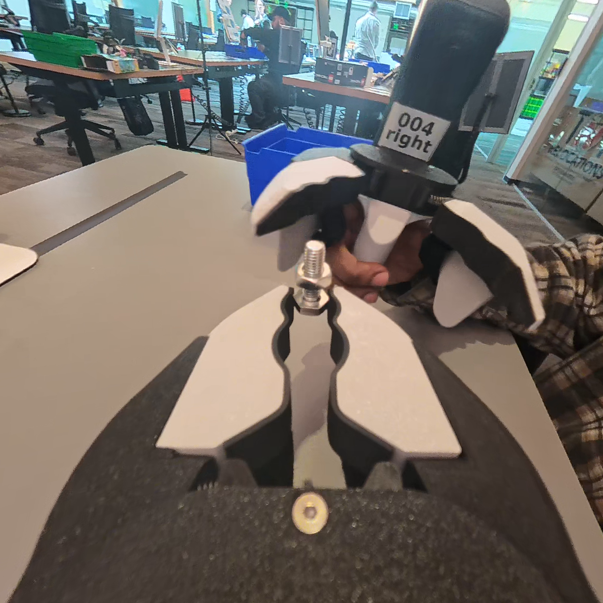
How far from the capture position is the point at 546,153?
3.225 meters

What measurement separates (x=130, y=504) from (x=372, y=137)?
7.028 feet

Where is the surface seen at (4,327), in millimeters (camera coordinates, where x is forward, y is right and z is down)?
(283, -274, 24)

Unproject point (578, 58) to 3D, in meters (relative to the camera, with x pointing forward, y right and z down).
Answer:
(2.851, 2.729, -2.390)

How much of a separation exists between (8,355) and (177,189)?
403mm

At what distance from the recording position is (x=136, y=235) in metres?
0.430

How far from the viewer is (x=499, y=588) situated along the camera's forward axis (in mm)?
39

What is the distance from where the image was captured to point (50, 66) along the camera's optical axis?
1812mm

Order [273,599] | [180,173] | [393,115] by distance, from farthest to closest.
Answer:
[180,173]
[393,115]
[273,599]

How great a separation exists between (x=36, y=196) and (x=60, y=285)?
266mm

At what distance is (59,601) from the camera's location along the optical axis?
1.56 inches

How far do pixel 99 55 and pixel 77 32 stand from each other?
27.97 inches

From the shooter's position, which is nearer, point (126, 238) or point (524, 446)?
point (524, 446)

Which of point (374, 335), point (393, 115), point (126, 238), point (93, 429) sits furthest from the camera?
point (126, 238)

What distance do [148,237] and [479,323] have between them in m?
0.458

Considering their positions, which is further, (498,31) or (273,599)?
(498,31)

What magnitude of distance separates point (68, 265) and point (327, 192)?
0.362 meters

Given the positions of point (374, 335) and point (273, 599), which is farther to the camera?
point (374, 335)

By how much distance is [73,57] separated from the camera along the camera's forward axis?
1777 mm

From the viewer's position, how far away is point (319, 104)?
171.1 cm

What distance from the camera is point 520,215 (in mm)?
2843

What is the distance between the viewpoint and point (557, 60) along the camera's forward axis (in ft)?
12.400

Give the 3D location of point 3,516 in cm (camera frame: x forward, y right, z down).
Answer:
(17.6, -17.5, 12.7)
